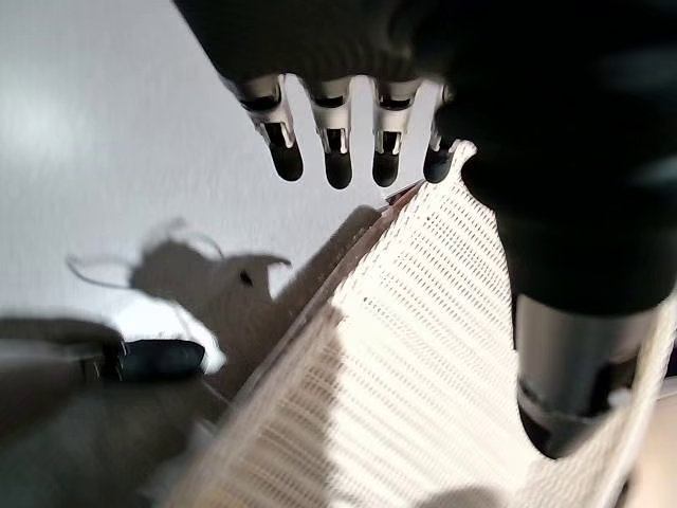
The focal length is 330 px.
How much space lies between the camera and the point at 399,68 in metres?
0.07

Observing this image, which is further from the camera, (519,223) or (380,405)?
(380,405)

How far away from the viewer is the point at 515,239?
6.4cm

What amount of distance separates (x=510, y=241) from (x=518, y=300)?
0.56 inches

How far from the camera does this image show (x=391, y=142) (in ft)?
0.56

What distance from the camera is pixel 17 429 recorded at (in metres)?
0.26

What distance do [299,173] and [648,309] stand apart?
16.8cm

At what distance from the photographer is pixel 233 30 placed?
67mm

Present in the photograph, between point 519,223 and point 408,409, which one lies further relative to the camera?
point 408,409

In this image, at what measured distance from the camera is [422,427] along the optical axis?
33.2 centimetres

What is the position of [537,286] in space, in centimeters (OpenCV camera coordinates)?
(3.7, 0.3, 6.5)

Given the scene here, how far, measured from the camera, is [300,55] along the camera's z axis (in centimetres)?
7.0

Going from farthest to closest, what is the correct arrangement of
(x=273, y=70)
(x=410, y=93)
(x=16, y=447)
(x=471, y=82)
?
(x=16, y=447) > (x=410, y=93) > (x=273, y=70) > (x=471, y=82)

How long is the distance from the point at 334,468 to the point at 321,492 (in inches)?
0.88

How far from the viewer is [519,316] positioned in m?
0.07

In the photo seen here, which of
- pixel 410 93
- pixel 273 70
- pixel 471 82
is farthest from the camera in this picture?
pixel 410 93

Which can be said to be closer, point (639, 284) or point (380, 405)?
point (639, 284)

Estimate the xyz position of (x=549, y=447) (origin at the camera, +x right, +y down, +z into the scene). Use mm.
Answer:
(52, 45, 85)

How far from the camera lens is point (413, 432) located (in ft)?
1.07

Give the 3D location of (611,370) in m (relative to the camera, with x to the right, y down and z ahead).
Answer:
(0.054, 0.020, 0.067)

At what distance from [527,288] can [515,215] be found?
0.02 metres

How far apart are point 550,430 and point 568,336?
31 millimetres

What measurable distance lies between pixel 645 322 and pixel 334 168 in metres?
0.16
